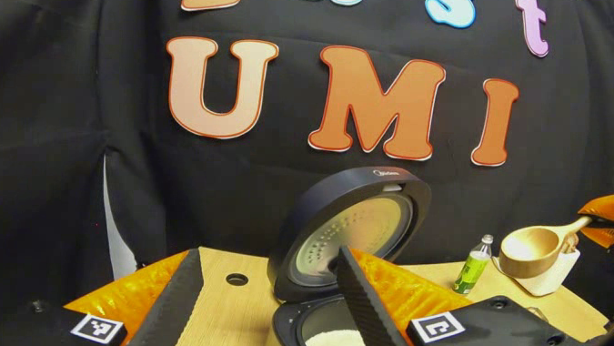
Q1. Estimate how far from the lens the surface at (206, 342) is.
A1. 452mm

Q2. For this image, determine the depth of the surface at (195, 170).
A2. 828mm

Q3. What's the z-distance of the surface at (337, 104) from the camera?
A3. 736mm

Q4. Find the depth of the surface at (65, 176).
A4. 617mm

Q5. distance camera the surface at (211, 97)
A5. 759mm

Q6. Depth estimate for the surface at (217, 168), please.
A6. 818mm

